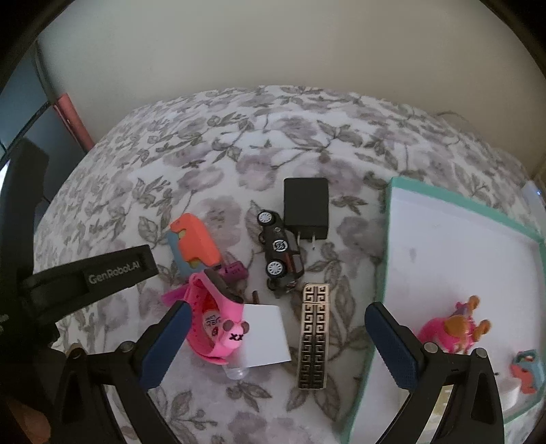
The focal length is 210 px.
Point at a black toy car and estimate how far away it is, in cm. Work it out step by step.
Position in the image: (283, 258)
Edge pixels: (265, 252), (298, 245)
Size in the image = √((298 - 265)² + (252 - 245)²) = 34 px
Physical size ≈ 2.6 cm
Depth = focal length × physical size / size in the image = 210 × 2.6 / 34 = 16.1 cm
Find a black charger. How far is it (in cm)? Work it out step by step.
Position in the image: (306, 195)
Edge pixels: (305, 239), (306, 178)
Size in the image = √((306 - 305)² + (239 - 178)²) = 61 px
Physical size ≈ 5.7 cm
Depth = focal length × physical size / size in the image = 210 × 5.7 / 61 = 19.6 cm
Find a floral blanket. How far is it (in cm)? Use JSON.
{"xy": [213, 154], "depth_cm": 27.6}
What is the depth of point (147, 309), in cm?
17.5
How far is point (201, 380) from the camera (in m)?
0.14
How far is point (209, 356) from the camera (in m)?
0.11
